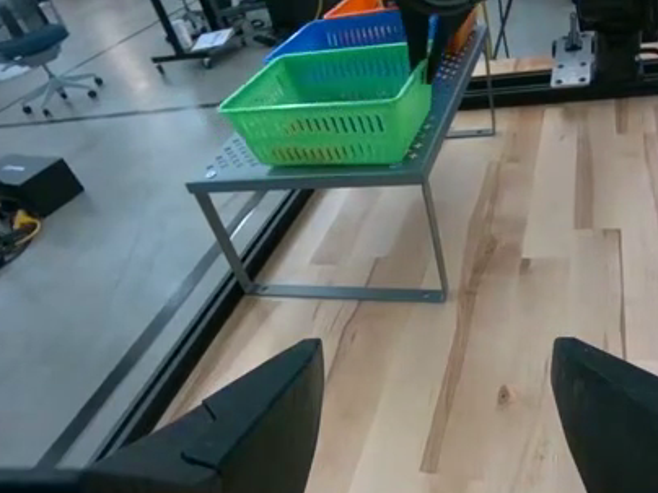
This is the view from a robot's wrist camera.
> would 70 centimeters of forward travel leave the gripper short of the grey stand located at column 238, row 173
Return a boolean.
false
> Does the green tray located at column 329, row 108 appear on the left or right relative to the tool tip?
left
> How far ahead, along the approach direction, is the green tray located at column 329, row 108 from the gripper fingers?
28.5 centimeters
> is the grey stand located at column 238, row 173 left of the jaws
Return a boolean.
true
